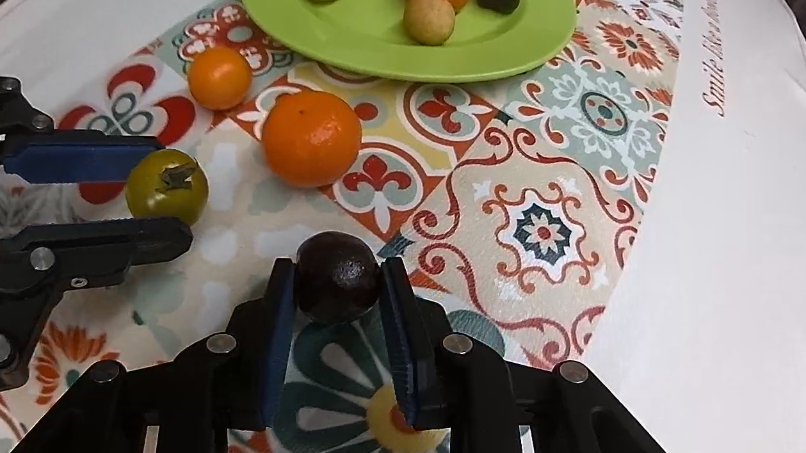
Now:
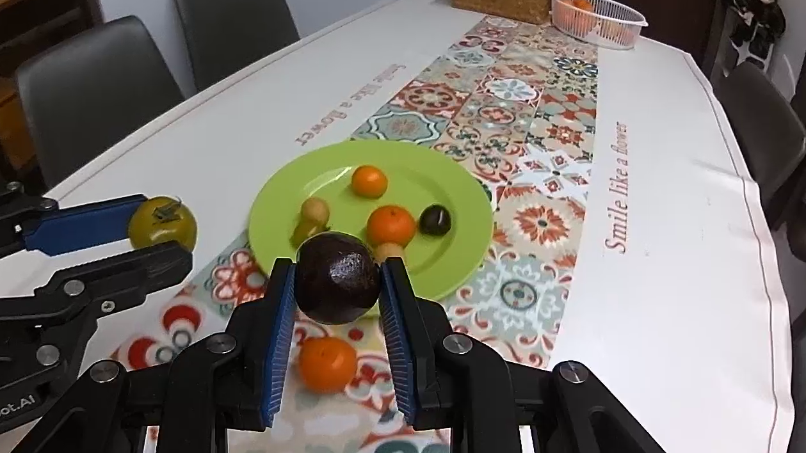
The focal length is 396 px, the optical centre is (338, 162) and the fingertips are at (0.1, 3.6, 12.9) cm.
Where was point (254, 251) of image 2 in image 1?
[246, 5]
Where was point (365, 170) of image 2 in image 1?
out of view
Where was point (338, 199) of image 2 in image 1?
out of view
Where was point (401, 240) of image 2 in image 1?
out of view
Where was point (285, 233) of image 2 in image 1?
out of view
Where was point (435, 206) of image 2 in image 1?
out of view
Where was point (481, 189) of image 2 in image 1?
out of view
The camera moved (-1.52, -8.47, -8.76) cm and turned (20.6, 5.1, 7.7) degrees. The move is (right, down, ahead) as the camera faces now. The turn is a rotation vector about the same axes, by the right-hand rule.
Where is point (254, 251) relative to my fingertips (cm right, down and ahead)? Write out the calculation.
In image 1: (246, 5)
Lens distortion: too large to triangulate
Depth ≈ 32.1 cm
Right of the camera ≈ -7.0 cm
Down from the camera ≈ 7.4 cm
From the fingertips = (right, down, depth) − fingertips = (-7.0, 7.4, 32.1) − (0.1, 3.6, 12.9) = (-7.1, 3.8, 19.2) cm
Between the fingers? no
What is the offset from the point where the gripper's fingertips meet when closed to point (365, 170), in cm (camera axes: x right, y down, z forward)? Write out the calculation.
In image 1: out of view, so can't triangulate
Depth ≈ 38.0 cm
Right of the camera = (x − centre x) × depth / focal length = (365 − 338) × 38.0 / 396 = 2.6 cm
Down from the camera = (y − centre y) × depth / focal length = (170 − 162) × 38.0 / 396 = 0.8 cm
From the fingertips = (right, down, depth) − fingertips = (2.6, 0.8, 38.0) − (0.1, 3.6, 12.9) = (2.5, -2.8, 25.1) cm
Between the fingers? no
